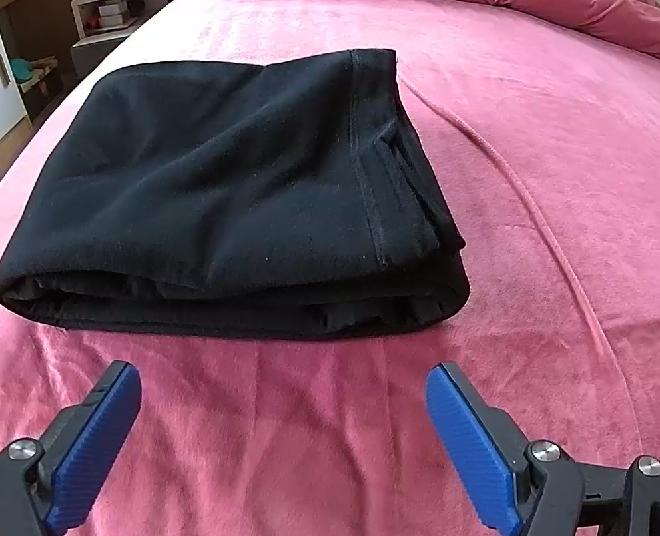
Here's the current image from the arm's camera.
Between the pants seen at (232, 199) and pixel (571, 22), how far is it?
Just about 1163 mm.

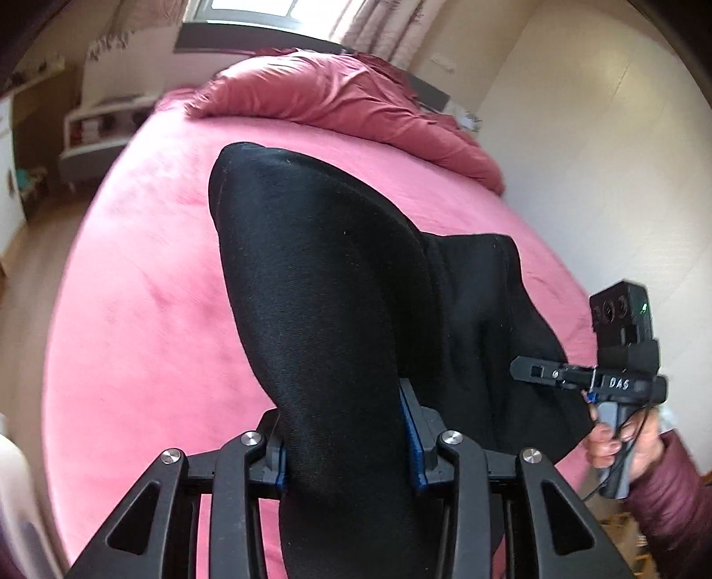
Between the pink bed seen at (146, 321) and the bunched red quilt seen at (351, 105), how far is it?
Just about 984 mm.

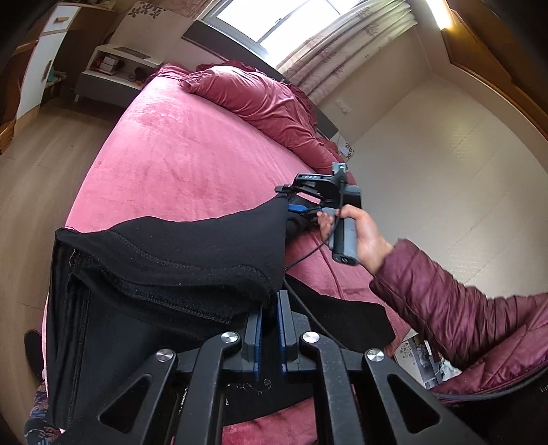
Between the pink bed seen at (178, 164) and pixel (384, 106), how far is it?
Just about 3036 mm.

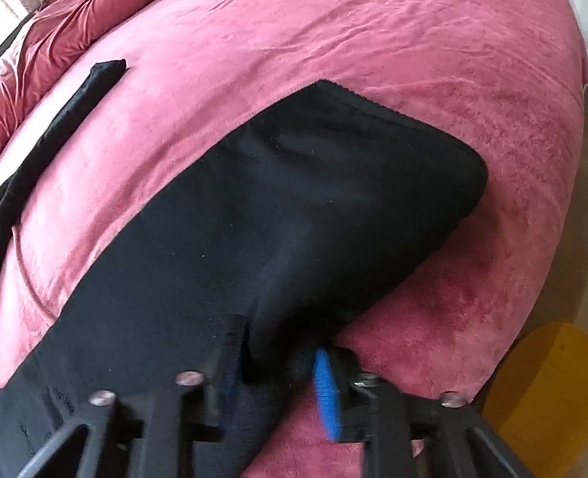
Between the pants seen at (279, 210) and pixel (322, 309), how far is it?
Just about 53 mm.

